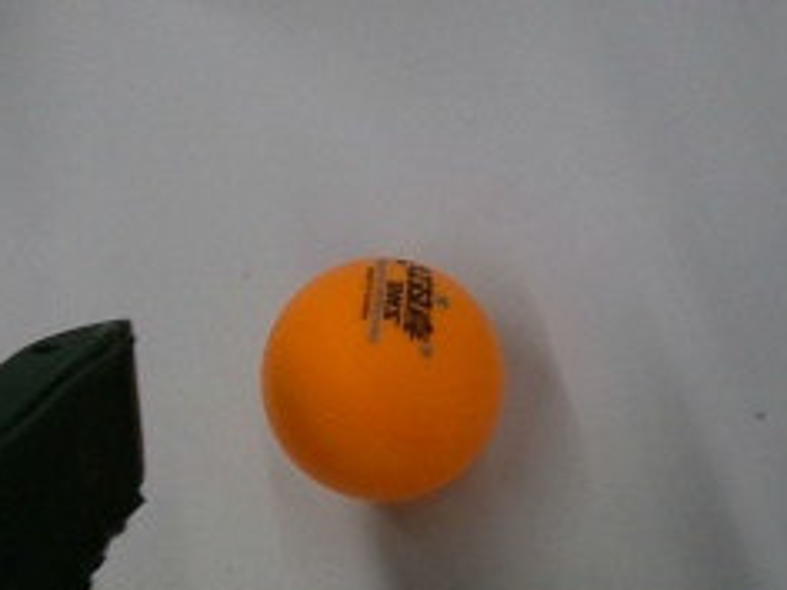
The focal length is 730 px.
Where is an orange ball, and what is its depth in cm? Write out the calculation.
Pixel: (381, 358)
Edge pixels: (298, 465), (468, 295)
Apparent size = sqrt((468 - 298)^2 + (465 - 295)^2) = 240 px
Physical size: about 3.8 cm
Depth = focal length * physical size / apparent size = 730 * 3.8 / 240 = 11.6 cm
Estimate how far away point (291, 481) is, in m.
0.141
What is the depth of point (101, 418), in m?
0.071
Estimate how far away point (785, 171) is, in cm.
14.6
